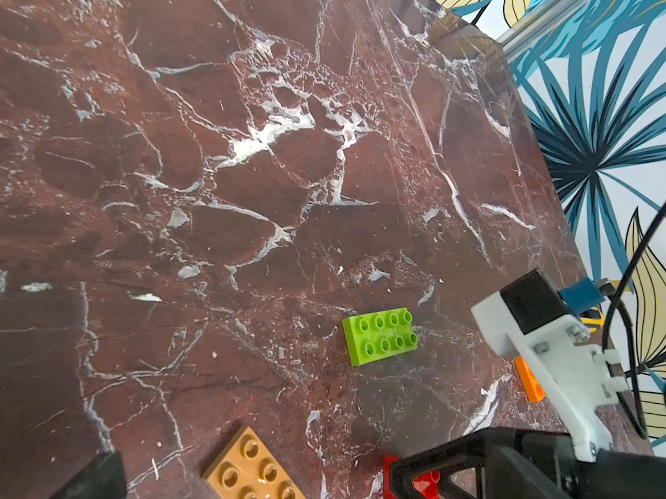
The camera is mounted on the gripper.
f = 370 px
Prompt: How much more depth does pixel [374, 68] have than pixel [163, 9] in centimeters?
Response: 15.6 cm

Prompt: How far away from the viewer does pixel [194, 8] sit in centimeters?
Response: 28.4 cm

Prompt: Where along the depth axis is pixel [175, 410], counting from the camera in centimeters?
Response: 18.8 cm

